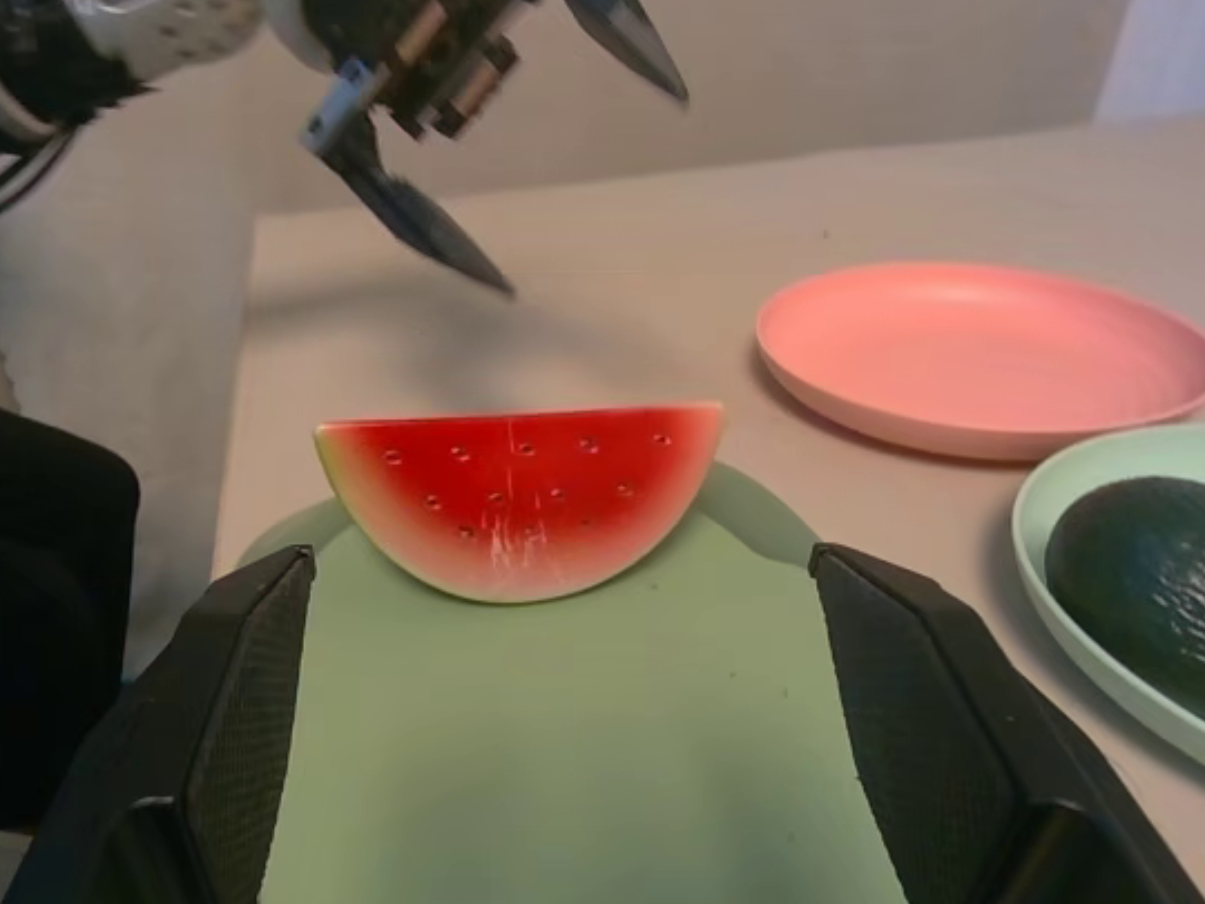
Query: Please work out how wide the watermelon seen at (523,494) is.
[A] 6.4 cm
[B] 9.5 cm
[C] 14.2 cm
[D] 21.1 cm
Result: A
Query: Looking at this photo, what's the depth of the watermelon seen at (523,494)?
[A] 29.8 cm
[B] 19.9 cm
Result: A
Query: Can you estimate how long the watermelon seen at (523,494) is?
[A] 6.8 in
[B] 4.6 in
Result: B
